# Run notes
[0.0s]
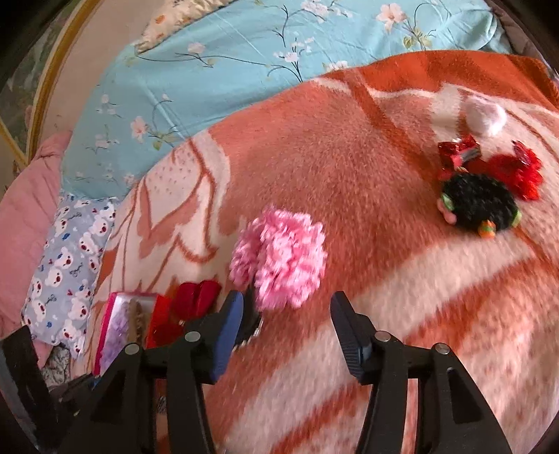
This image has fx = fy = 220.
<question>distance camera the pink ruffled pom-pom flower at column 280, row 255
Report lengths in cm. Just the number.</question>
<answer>16.1</answer>
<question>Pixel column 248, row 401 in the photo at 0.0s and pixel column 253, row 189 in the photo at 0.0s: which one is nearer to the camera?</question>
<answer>pixel column 248, row 401 in the photo at 0.0s</answer>
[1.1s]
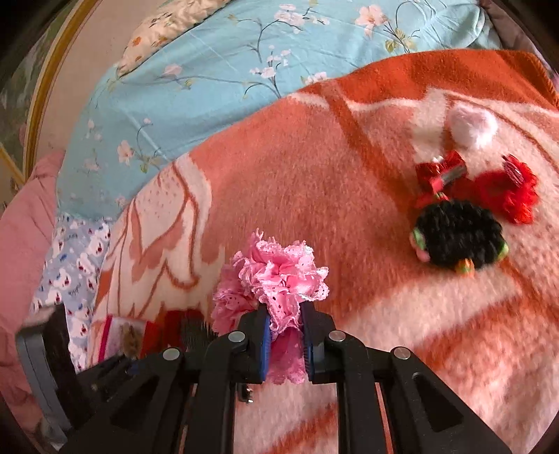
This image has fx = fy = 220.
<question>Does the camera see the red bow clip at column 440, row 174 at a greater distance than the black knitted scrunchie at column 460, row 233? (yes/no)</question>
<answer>yes</answer>
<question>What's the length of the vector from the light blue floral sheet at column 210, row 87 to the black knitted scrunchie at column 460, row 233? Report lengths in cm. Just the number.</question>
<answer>41.7</answer>
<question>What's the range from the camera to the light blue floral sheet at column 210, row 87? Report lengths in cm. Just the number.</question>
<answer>30.3</answer>
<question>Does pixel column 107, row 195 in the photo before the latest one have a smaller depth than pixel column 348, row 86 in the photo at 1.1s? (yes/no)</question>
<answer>no</answer>
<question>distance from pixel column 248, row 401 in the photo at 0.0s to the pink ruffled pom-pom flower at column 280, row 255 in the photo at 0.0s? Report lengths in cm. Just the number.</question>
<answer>12.7</answer>
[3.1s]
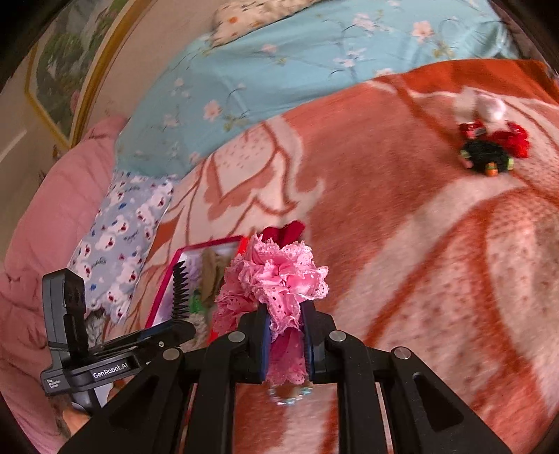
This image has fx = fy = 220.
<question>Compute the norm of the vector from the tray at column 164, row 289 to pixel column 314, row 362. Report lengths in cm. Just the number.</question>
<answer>43.0</answer>
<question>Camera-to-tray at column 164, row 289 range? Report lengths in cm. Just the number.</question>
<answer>39.9</answer>
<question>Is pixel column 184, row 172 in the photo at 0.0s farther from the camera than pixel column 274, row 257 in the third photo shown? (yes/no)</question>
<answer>yes</answer>
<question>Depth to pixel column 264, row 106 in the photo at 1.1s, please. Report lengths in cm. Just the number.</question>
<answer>32.9</answer>
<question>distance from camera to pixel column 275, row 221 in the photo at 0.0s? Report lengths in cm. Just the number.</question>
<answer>17.7</answer>
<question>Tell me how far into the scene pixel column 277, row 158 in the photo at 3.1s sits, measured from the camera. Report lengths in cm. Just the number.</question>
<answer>45.2</answer>
